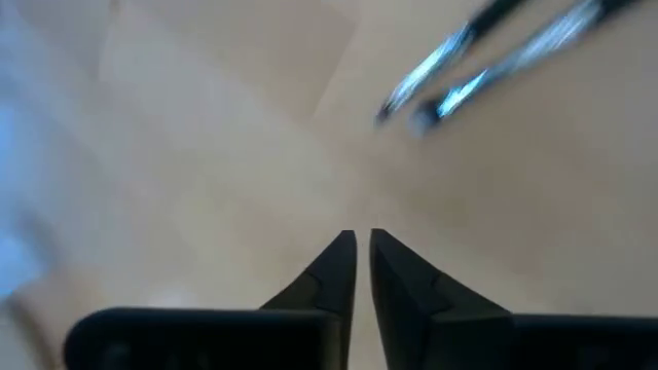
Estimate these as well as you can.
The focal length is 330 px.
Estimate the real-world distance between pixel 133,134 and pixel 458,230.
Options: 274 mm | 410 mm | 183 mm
183 mm

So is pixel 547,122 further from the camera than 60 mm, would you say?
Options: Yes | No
Yes

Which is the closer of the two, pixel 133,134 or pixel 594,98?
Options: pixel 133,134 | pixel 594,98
pixel 594,98

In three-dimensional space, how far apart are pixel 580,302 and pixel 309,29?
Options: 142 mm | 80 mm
142 mm

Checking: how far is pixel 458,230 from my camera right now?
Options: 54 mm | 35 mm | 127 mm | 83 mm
127 mm

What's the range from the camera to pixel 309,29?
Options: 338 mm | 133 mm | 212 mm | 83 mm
133 mm

